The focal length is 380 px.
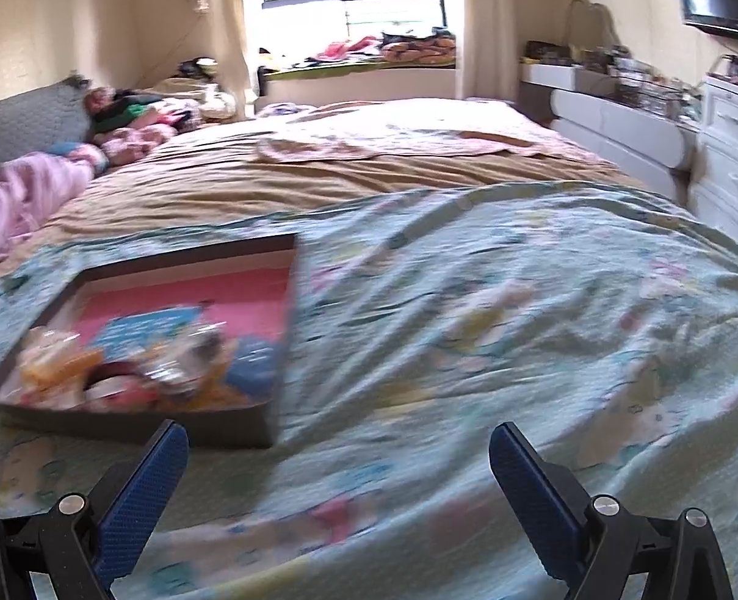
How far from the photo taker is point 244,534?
15.7cm

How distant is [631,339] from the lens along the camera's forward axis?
0.248 m

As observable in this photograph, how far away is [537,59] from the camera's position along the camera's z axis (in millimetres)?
2105

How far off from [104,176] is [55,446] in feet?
4.550

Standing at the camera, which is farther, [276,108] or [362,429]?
[276,108]

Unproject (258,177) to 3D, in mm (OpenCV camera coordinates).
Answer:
(-218, -248, 704)

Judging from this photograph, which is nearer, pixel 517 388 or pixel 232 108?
pixel 517 388

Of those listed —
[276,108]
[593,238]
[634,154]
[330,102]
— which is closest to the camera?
[593,238]

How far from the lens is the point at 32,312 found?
373mm

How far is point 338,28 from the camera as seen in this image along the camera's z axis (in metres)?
2.680

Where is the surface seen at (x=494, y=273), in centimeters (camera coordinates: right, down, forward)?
(11.6, -2.5, 33.4)

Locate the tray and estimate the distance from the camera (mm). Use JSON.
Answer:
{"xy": [128, 424], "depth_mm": 195}

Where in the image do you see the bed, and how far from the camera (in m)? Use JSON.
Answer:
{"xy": [464, 348], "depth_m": 0.263}

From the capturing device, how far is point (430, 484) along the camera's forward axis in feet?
0.589

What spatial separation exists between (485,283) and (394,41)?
9.297 ft

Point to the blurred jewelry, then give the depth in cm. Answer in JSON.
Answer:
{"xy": [120, 368], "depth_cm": 20.7}

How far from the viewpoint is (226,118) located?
210.6 centimetres

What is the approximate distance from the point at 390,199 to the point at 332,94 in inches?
98.25

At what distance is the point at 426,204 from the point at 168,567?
19.00 inches

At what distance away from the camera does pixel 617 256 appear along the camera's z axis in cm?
34.9
